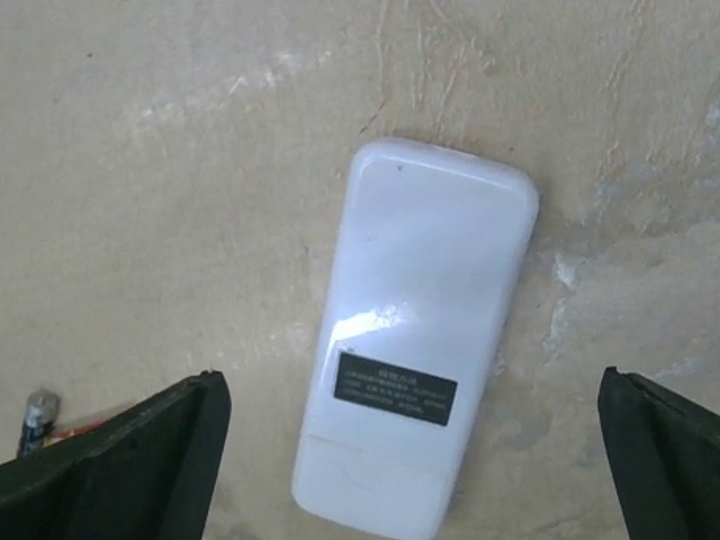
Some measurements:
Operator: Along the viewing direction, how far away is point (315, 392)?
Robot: Maybe 21.7 centimetres.
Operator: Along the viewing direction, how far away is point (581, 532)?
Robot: Maybe 23.5 centimetres.
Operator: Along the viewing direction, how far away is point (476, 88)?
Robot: Maybe 19.0 centimetres.
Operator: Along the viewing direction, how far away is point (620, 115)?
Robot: Maybe 18.2 centimetres.
